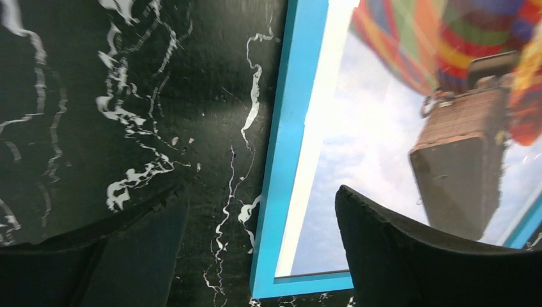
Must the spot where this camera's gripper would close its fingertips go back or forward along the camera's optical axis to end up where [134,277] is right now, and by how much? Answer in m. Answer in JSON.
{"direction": "back", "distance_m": 0.060}

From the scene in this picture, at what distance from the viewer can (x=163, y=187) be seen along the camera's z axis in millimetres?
222

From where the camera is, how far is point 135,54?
172 mm

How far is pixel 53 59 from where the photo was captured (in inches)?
6.49

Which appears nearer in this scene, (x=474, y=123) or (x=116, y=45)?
(x=116, y=45)

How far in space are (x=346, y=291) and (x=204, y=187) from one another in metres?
0.238

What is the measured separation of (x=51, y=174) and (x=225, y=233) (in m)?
0.145

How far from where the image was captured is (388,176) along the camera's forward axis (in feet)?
0.834

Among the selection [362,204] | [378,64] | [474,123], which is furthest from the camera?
[474,123]

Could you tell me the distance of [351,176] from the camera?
0.244 metres

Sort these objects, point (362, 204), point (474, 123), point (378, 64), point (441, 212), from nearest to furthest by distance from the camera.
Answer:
point (362, 204)
point (378, 64)
point (474, 123)
point (441, 212)

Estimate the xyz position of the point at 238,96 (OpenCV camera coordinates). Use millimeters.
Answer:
(-20, -43, 199)

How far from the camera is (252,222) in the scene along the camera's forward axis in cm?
25.8

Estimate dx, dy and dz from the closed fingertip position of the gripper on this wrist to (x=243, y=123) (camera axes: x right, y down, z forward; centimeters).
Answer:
(-1.5, -4.2, 6.0)

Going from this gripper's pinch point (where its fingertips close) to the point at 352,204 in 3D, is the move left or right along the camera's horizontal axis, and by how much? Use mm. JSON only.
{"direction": "right", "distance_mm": 41}

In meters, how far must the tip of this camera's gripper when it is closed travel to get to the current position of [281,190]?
0.083

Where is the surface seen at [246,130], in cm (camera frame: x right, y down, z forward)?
(-1.5, -2.0, 21.3)

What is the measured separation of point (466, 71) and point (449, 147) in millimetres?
70

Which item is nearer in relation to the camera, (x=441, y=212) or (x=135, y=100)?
(x=135, y=100)

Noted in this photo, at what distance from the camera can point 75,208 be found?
0.705 feet

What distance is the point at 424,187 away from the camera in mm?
273

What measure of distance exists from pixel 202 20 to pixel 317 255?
237mm

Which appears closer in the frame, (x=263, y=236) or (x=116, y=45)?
(x=116, y=45)

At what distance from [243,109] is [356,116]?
0.089 metres

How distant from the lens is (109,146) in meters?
0.197

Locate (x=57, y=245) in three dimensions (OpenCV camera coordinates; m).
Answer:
(-0.051, 0.022, 0.067)

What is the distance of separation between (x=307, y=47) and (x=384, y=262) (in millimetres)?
140
